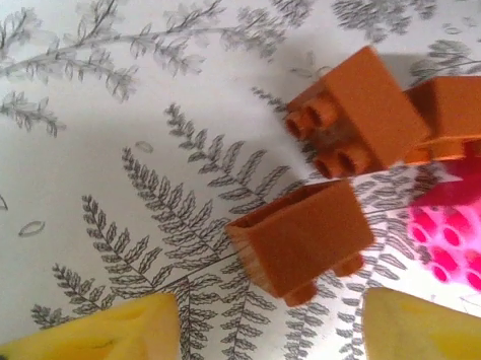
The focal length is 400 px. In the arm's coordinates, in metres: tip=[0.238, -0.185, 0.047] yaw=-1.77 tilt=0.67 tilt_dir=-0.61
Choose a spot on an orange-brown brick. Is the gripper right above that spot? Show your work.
Orange-brown brick: pixel (313, 231)
Going straight down, the gripper lands at: (239, 290)
Error right in the image ≈ 0.013 m
Error up in the image ≈ 0.018 m
Image right, in the arm's axes = (cos(yaw), sin(yaw)) = (cos(-1.77), sin(-1.77)) = (-0.198, -0.980)
Image up, in the arm's axes = (-sin(yaw), cos(yaw)) = (0.980, -0.198)
Move = error right × image right + error up × image up = 0.013 × (-0.198, -0.980) + 0.018 × (0.980, -0.198) = (0.015, -0.016) m
Target = tip + move = (0.238, -0.185) + (0.015, -0.016) = (0.253, -0.201) m
Length of the move = √(0.015² + (-0.016)²) = 0.022 m
Lined up (within 0.02 m)? 0.022 ≥ 0.02, so no
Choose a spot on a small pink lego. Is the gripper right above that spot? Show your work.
Small pink lego: pixel (479, 233)
Going straight down, the gripper lands at: (239, 290)
Error right in the image ≈ 0.066 m
Error up in the image ≈ 0.016 m
Image right, in the arm's axes = (cos(yaw), sin(yaw)) = (cos(-1.77), sin(-1.77)) = (-0.198, -0.980)
Image up, in the arm's axes = (-sin(yaw), cos(yaw)) = (0.980, -0.198)
Move = error right × image right + error up × image up = 0.066 × (-0.198, -0.980) + 0.016 × (0.980, -0.198) = (0.003, -0.068) m
Target = tip + move = (0.238, -0.185) + (0.003, -0.068) = (0.241, -0.253) m
Length of the move = √(0.003² + (-0.068)²) = 0.068 m
Lined up (within 0.02 m)? 0.068 ≥ 0.02, so no
